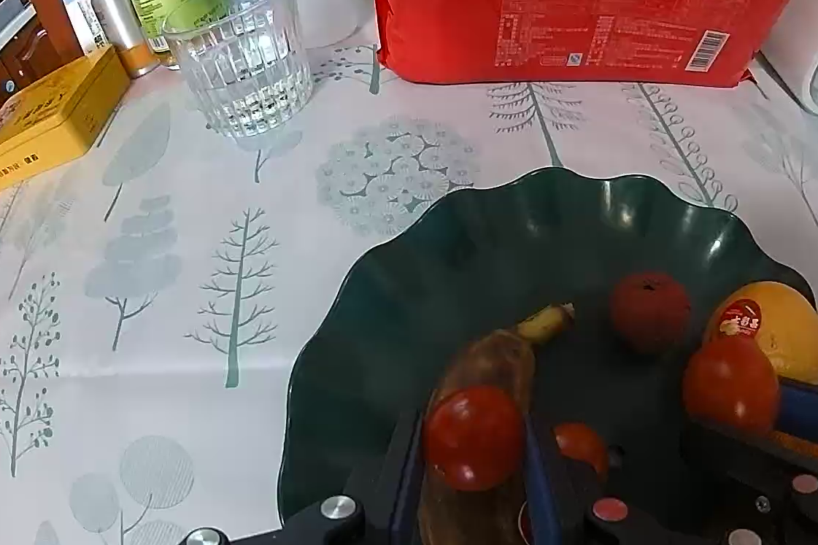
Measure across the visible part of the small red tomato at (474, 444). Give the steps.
Actual size ~ 2.8 cm
Edges: (474, 384), (474, 491)
Size in pixels = 491 - 384 = 107 px
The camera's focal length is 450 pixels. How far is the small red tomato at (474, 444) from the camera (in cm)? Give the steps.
Distance from the camera = focal length * actual size / size in pixels = 450 * 2.8 / 107 = 11.8 cm
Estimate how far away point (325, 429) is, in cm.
14.7
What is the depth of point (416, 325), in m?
0.173
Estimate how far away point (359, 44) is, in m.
0.289
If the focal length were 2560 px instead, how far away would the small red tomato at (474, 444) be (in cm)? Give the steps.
Distance from the camera = focal length * actual size / size in pixels = 2560 * 2.8 / 107 = 67.0 cm
